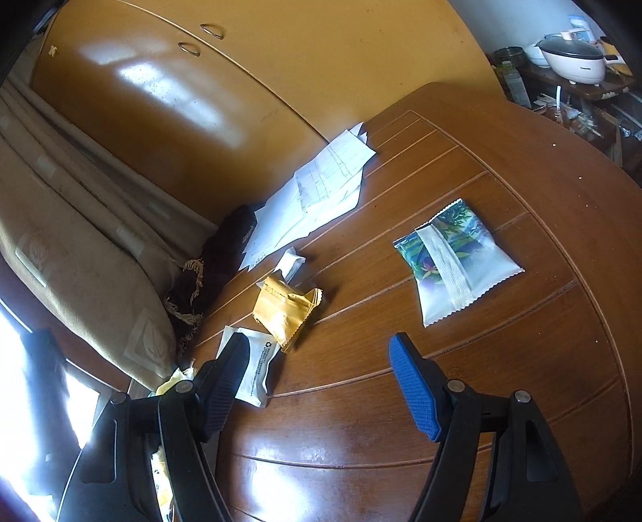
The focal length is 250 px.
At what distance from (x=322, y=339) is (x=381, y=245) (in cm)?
10.0

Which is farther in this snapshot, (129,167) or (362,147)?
(129,167)

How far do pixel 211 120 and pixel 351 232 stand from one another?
45.0 centimetres

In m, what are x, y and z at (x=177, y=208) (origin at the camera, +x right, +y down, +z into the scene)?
(-0.407, -0.176, 0.603)

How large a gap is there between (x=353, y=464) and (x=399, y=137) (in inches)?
15.10

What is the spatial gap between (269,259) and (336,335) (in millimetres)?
225

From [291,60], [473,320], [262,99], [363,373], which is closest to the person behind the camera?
[473,320]

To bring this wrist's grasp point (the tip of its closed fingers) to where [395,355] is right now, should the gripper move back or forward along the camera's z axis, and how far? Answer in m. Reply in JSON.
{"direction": "back", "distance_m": 0.024}

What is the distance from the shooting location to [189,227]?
2.107 feet

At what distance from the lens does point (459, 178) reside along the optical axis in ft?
0.623

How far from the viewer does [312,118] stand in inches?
17.88

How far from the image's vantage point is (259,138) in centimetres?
49.1

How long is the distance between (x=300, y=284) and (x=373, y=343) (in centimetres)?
13.4

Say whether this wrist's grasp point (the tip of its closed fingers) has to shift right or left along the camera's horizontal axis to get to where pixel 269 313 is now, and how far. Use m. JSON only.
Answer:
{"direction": "left", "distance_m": 0.052}

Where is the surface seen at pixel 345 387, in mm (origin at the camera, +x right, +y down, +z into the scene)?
(18, 85, 164)

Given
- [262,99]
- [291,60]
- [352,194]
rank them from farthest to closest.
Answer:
[262,99] → [291,60] → [352,194]

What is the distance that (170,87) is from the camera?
368mm

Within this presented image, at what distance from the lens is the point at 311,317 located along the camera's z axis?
235mm

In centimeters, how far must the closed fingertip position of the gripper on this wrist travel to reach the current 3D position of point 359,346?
6.0

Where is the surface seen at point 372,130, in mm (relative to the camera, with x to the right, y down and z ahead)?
(97, -257, 396)

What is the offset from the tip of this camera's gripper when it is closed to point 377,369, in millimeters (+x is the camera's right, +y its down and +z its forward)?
(38, 31, 26)

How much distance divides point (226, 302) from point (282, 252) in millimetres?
162

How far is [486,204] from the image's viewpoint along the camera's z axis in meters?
0.157

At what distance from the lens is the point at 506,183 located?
0.488ft

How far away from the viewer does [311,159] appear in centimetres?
53.0

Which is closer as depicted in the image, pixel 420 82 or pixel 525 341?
pixel 525 341

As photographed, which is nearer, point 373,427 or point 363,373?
point 373,427
